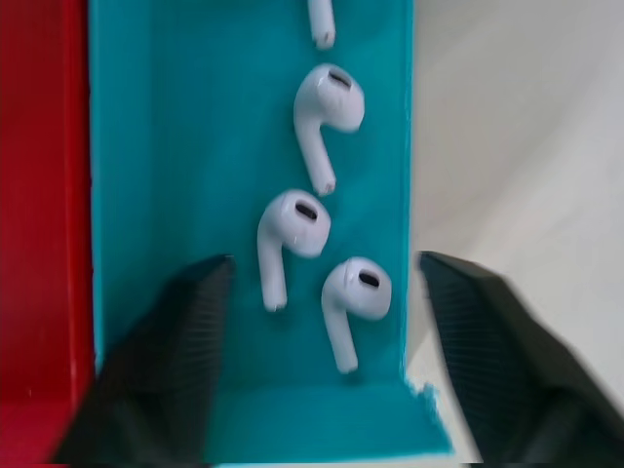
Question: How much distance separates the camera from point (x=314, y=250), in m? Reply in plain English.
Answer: About 0.116 m from the camera.

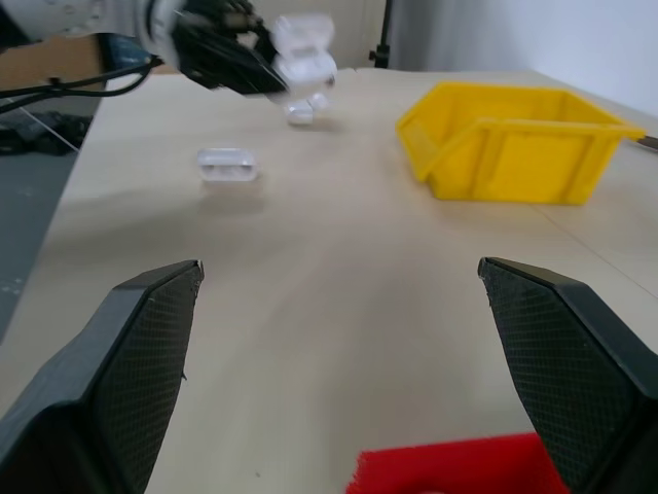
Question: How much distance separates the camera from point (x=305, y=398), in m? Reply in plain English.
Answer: About 0.203 m from the camera.

